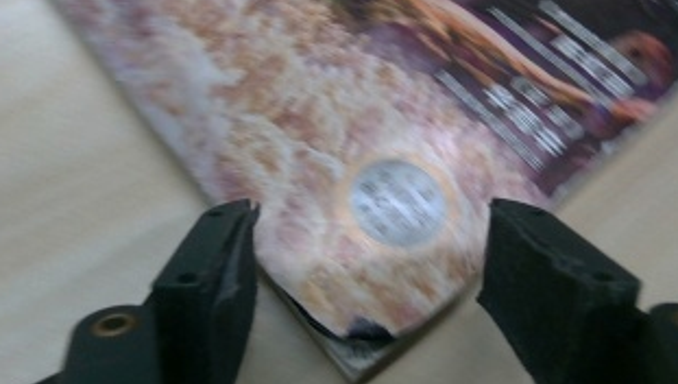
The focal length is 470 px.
the spot at pixel (652,99) rearward offset from the spot at pixel (474,175) ... 3 cm.
camera-to-spot at pixel (306,300) distance ... 11 cm.
measured distance the spot at pixel (77,164) to the spot at pixel (652,99) ... 16 cm.
true distance the spot at pixel (432,302) to the spot at pixel (474,175) ... 3 cm.
